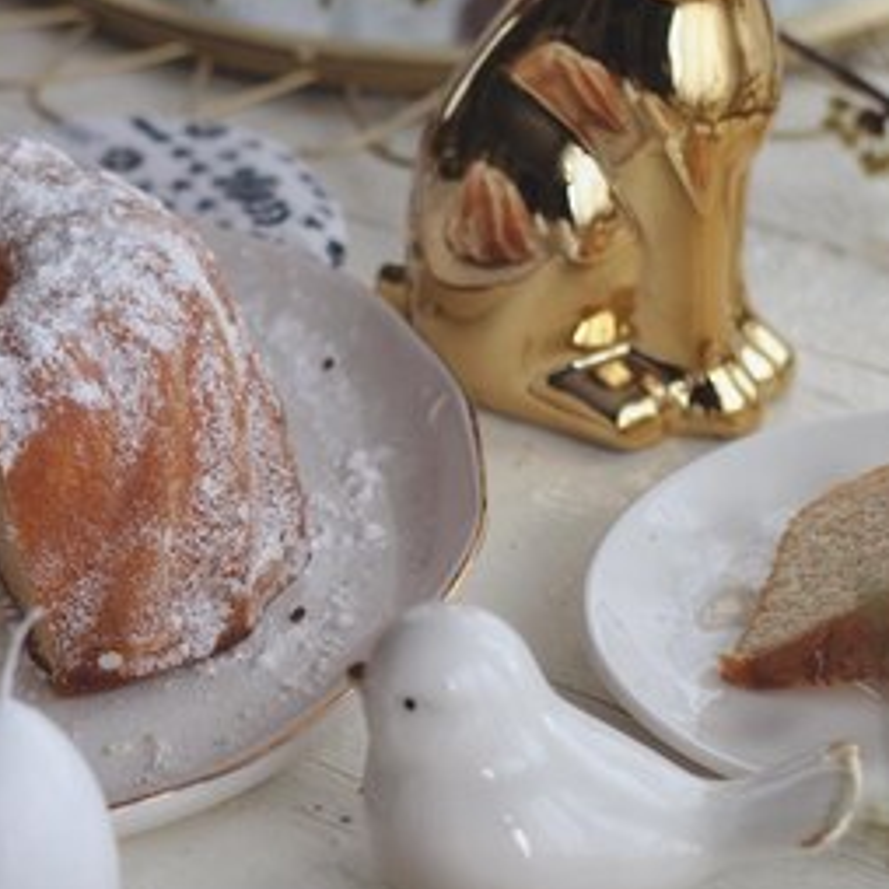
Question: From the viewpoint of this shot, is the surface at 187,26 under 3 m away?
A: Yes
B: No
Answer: A

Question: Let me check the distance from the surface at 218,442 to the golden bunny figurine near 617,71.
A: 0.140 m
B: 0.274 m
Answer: A

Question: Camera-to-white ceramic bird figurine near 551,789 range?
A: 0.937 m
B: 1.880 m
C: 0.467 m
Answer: A

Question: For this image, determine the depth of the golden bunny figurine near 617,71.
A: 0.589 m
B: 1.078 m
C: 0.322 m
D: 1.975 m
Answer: B

